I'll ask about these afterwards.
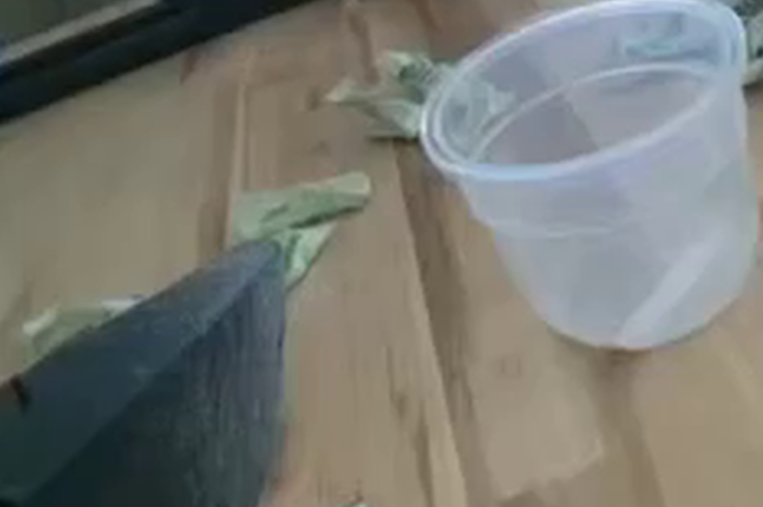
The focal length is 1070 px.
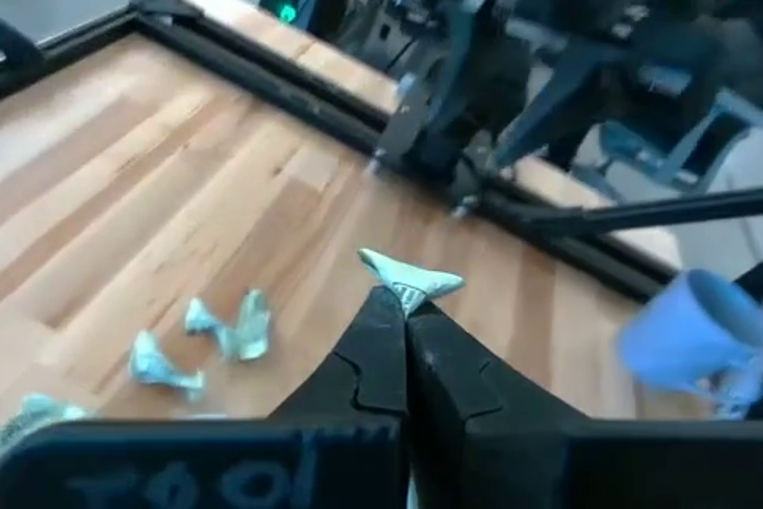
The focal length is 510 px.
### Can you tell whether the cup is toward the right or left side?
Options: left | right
right

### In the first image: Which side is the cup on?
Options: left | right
right

